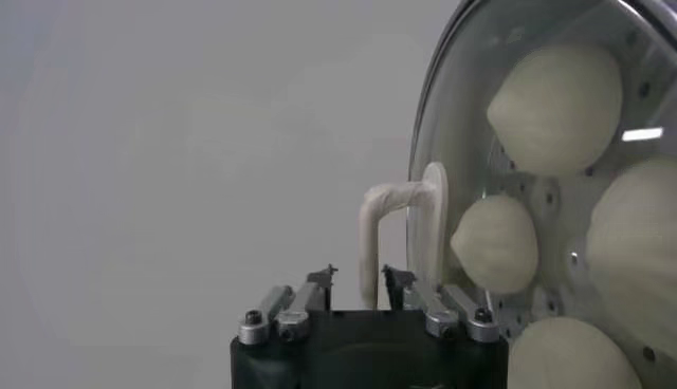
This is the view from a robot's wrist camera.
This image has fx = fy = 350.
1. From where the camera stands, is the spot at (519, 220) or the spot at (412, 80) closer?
the spot at (519, 220)
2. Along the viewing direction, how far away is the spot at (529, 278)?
24.5 cm
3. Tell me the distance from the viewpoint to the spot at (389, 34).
47.4 cm
